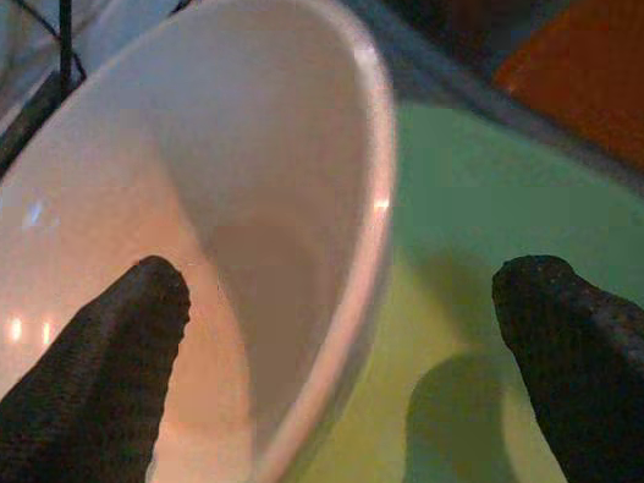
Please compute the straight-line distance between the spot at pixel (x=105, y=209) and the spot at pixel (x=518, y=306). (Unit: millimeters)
141
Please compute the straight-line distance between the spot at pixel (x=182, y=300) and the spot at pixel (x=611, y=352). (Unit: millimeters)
73
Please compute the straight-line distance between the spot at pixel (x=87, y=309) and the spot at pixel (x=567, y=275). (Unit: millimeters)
79
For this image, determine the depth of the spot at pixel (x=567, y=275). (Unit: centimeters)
8.5
